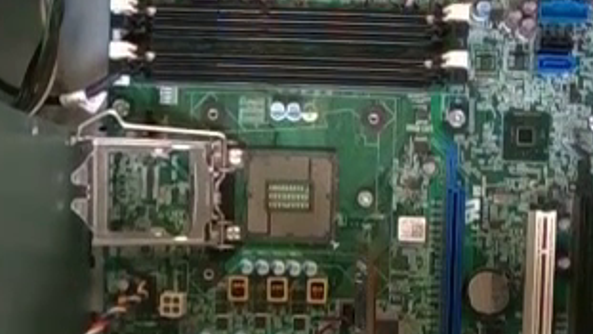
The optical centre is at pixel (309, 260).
### Estimate where the square processor socket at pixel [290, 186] is relative to the camera in 3D, returning x, y, z in cm with axes x right, y down, z forward.
[-0.9, -3.4, 35.1]

